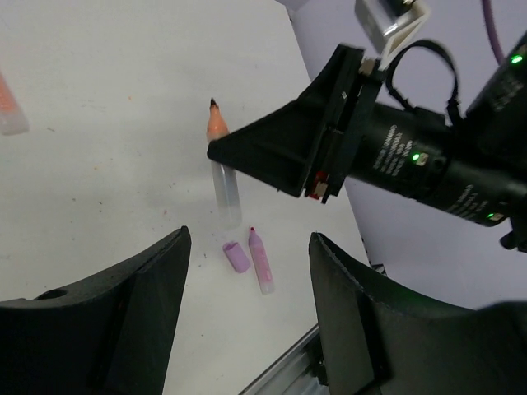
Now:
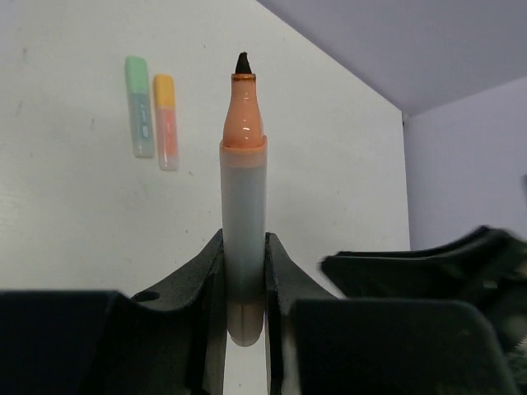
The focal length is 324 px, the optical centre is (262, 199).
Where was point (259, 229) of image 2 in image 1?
moved
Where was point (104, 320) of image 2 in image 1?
on the gripper
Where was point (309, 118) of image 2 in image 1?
[183, 32]
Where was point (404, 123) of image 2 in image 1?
[292, 19]
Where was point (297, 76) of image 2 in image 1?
out of view
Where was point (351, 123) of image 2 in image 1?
[234, 29]
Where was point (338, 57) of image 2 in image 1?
out of view
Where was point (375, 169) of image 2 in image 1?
[275, 75]
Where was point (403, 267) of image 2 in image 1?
moved
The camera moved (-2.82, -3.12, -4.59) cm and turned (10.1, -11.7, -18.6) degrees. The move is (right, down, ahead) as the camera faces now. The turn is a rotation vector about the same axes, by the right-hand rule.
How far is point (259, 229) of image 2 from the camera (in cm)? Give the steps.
Match in image 1: it moved, so can't triangulate
Estimated depth ≈ 10.7 cm
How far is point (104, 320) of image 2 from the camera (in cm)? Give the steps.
Match in image 1: it moves with the camera, so can't triangulate
Estimated depth ≈ 3.4 cm
